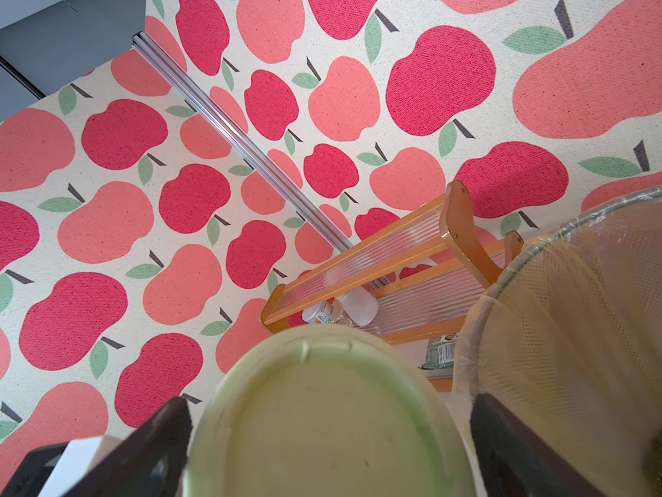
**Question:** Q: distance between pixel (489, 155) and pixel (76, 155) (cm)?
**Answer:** 85.2 cm

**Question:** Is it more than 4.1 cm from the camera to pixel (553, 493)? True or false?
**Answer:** true

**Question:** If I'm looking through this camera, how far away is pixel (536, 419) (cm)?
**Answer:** 26.5 cm

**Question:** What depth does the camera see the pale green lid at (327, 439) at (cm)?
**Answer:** 9.2 cm

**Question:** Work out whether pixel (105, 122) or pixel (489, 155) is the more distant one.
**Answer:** pixel (105, 122)

